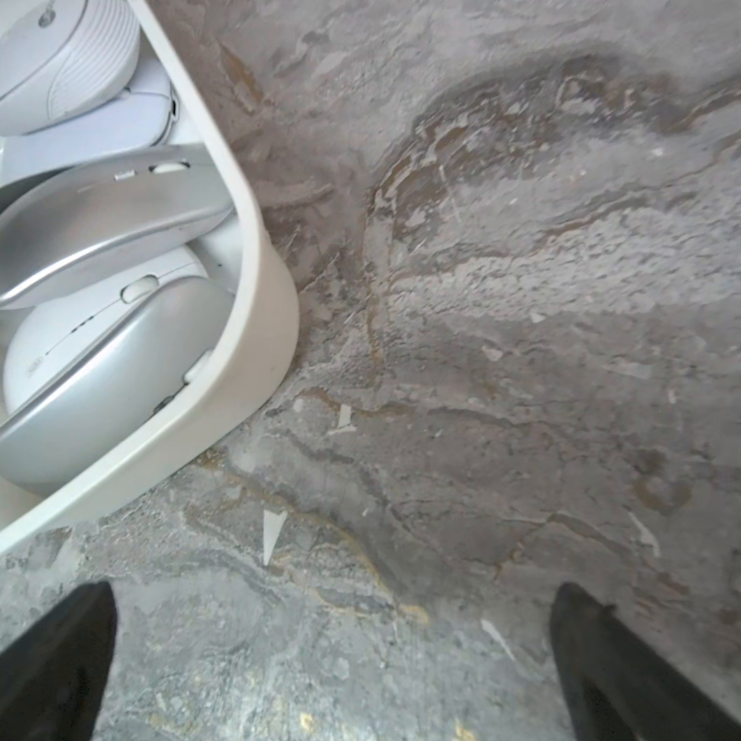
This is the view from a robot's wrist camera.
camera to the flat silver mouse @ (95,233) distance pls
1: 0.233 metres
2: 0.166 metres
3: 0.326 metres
2

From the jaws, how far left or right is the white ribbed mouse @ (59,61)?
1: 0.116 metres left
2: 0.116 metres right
1

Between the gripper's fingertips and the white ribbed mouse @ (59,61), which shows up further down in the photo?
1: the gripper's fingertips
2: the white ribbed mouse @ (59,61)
1

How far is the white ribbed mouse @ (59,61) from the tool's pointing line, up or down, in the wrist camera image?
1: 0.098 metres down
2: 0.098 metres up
2

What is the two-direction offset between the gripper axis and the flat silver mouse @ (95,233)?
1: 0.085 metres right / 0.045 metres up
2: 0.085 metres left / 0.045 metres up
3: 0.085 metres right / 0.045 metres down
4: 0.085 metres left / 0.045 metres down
2

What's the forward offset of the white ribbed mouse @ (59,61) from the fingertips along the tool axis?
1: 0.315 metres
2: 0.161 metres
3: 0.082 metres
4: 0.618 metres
2

